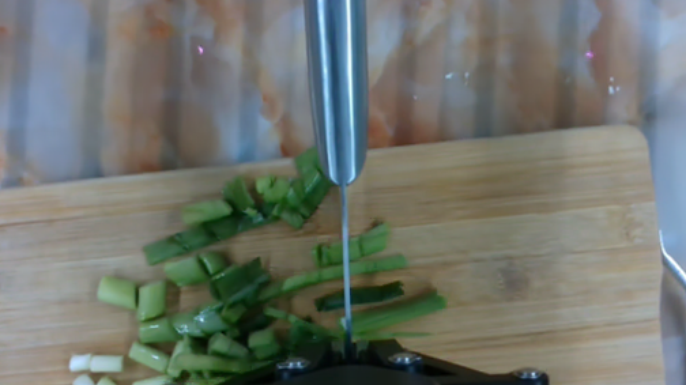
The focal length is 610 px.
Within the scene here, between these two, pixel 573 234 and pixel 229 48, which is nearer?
pixel 573 234

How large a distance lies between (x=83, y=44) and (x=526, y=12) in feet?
0.749

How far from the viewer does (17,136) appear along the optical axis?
1.066 feet

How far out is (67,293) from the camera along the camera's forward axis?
304 millimetres

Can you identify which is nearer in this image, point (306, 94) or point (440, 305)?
point (440, 305)

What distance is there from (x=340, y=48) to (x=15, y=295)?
23.3cm

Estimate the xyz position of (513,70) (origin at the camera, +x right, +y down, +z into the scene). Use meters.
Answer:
(0.087, -0.062, 0.310)

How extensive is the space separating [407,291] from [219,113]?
13.2 centimetres

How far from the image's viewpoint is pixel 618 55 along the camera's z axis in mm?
307

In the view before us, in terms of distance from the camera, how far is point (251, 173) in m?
0.301

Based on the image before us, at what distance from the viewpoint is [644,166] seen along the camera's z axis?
0.947ft

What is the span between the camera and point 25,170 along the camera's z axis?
324mm

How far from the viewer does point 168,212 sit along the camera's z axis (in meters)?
0.302

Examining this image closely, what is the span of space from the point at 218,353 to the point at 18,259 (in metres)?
0.111

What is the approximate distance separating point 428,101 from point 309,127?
6.2 cm

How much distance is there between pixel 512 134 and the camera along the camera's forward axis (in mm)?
309

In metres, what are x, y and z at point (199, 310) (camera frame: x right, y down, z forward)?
(-0.068, 0.056, 0.293)

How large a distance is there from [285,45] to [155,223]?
0.111m

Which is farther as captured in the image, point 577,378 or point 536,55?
point 536,55

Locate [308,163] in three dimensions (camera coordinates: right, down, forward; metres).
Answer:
(-0.017, -0.014, 0.297)

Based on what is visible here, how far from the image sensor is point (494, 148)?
0.293 meters
